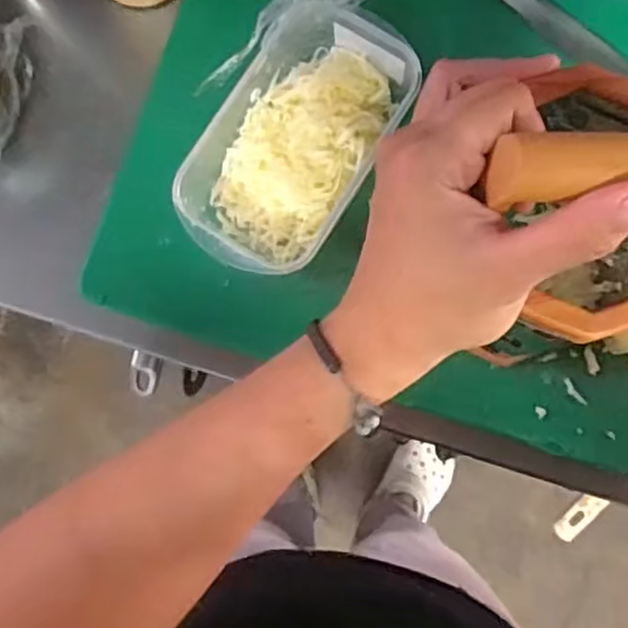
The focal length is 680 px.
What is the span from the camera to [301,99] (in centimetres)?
39.7

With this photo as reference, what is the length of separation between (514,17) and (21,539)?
40.0cm

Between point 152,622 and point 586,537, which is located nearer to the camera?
point 152,622

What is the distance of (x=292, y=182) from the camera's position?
39.2 cm

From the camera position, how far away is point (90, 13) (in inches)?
21.84

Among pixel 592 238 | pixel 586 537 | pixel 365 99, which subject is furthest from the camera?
pixel 586 537

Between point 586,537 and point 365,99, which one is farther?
point 586,537

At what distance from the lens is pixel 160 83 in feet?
1.45

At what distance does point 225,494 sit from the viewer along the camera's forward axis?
0.873 ft

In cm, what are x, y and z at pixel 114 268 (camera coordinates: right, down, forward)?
(-12.8, -3.2, 44.5)

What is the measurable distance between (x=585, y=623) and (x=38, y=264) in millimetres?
1169

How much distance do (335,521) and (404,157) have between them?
114.8 centimetres

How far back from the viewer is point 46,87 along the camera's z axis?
0.48 metres

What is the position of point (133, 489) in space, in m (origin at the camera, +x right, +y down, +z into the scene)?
(-0.069, 0.065, 0.280)

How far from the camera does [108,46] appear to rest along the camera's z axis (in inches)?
22.85

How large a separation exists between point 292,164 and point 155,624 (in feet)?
0.77

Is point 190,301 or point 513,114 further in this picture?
point 190,301

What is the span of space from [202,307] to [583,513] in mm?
672

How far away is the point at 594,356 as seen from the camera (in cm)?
41.8

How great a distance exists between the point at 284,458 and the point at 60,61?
0.37 m

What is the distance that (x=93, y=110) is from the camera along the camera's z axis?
20.10 inches

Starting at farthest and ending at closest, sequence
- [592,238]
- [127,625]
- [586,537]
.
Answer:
1. [586,537]
2. [127,625]
3. [592,238]

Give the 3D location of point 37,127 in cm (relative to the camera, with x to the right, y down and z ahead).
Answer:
(-20.1, -13.8, 49.0)
